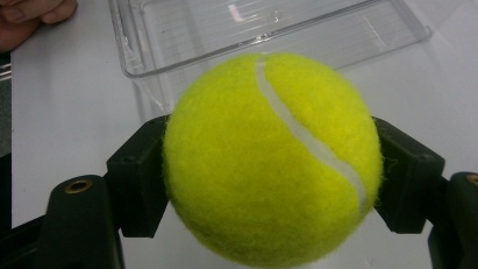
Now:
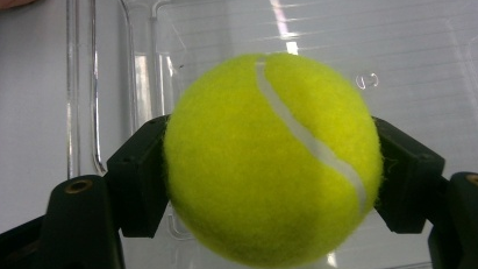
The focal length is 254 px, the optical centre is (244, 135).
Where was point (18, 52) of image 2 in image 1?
[60, 48]
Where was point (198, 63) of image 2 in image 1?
[173, 29]
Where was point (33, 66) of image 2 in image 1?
[70, 53]
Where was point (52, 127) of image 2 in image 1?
[88, 82]
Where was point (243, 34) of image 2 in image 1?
[198, 9]
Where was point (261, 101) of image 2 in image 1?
moved
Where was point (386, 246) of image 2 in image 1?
hidden
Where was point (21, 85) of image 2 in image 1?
[65, 64]
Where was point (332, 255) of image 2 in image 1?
hidden
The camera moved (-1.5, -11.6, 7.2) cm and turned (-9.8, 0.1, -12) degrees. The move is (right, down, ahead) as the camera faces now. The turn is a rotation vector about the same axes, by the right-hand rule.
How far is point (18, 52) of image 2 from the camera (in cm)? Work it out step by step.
In image 1: (60, 48)
Lens distortion: small
Corrected for the turn = (60, 48) rotated by (9.8, -0.1, 12) degrees = (71, -45)
Shift in y = -45 - 52 = -97 px
Pixels from centre = -45 - 135 = -180 px
Depth = (focal length * move down - pixels from centre * move ahead) / shift = (254 * (-11.6) - (-180) * 7.2) / (-97) = (-2946.4 - (-1296)) / (-97) = -1650.4 / (-97) = 17.0 cm
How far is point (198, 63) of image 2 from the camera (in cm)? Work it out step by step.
In image 1: (173, 29)
Lens distortion: small
Corrected for the turn = (173, 29) rotated by (9.8, -0.1, 12) degrees = (196, -41)
Shift in y = -41 - 63 = -104 px
Pixels from centre = -41 - 135 = -176 px
Depth = (focal length * move down - pixels from centre * move ahead) / shift = (254 * (-11.6) - (-176) * 7.2) / (-104) = (-2946.4 - (-1267.2)) / (-104) = -1679.2 / (-104) = 16.1 cm
